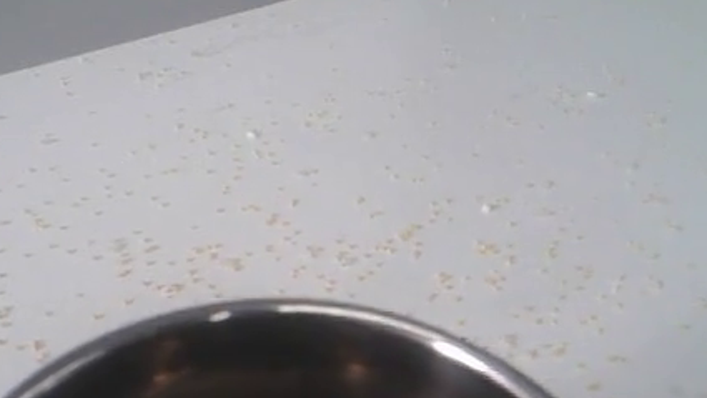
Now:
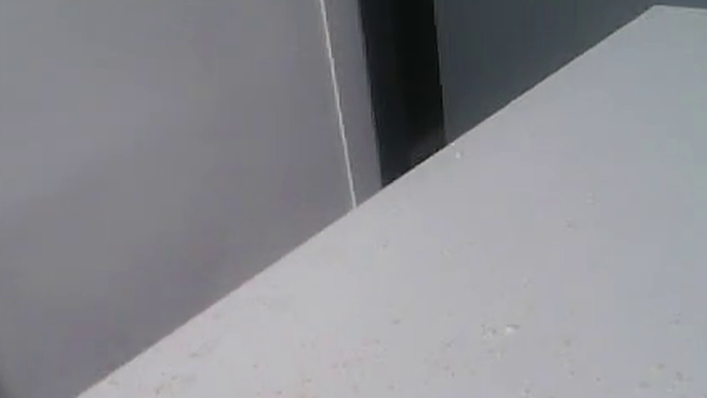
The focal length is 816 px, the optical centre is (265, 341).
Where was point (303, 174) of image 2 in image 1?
hidden
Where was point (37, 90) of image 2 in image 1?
out of view
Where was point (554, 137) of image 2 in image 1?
out of view
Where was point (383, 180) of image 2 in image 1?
hidden
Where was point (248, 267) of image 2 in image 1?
hidden
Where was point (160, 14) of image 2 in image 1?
out of view
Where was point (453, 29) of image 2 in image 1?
out of view
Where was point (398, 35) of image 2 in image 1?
out of view
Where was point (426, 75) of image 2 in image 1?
out of view
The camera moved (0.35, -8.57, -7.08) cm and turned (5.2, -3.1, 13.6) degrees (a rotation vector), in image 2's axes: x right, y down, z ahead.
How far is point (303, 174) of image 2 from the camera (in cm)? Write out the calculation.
Same point in image 1: hidden, so can't triangulate
Depth ≈ 107.0 cm
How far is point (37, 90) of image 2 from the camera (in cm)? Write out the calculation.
Same point in image 1: out of view, so can't triangulate
Depth ≈ 78.5 cm
